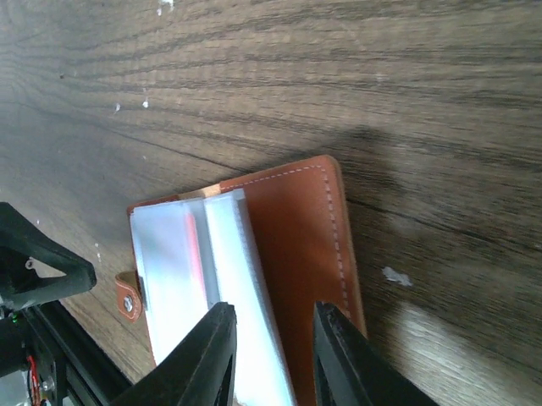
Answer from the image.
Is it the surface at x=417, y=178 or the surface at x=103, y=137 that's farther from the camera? Farther: the surface at x=103, y=137
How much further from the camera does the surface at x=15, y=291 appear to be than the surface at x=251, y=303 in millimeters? Roughly 81 mm farther from the camera.
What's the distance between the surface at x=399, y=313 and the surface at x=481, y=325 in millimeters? ~23 mm
